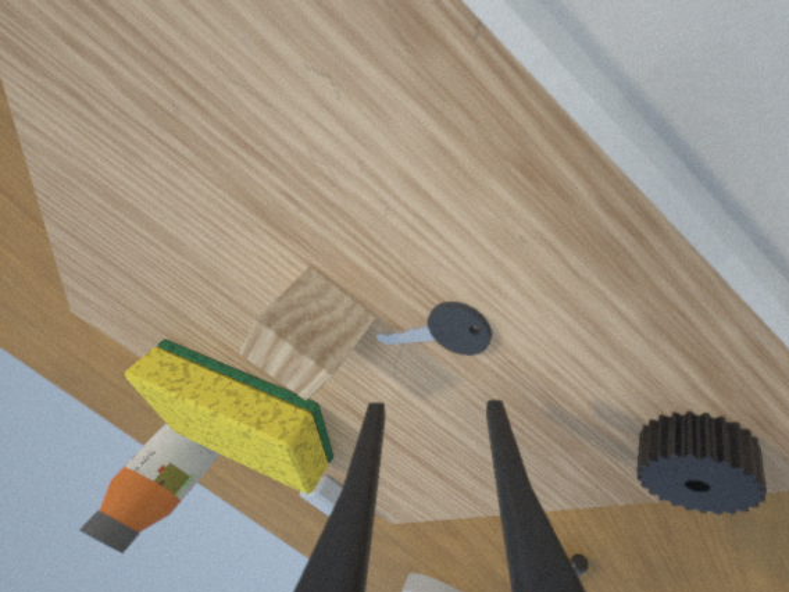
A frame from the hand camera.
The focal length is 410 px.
Input: What is the fingertip distance to the gear (inches)? Format: JSON
Output: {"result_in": 3.0}
Input: fingertips—the charger distance (inches)? Format: JSON
Output: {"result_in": 8.8}
Input: left/right distance from the fingertips to the sponge at <235, 414>
I need it in inches. Format: JSON Count left as positive.
Output: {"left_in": 4.1}
Input: find the forward offset of pixel <0, 302> from the fingertips along the gripper's pointing direction
I need it in inches. Format: JSON
Output: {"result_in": 8.0}
Input: Are the gripper fingertips closer than 4 inches to the cube at <306, 334>? Format: JSON
Output: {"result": true}
Input: Looking at the image, how far left or right of the fingertips is the bottle (inches)? Format: JSON Use signs: + is left.
Output: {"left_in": 7.4}
Input: how much distance between gripper fingers and the key
I need it in inches. Format: JSON
Output: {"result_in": 1.1}
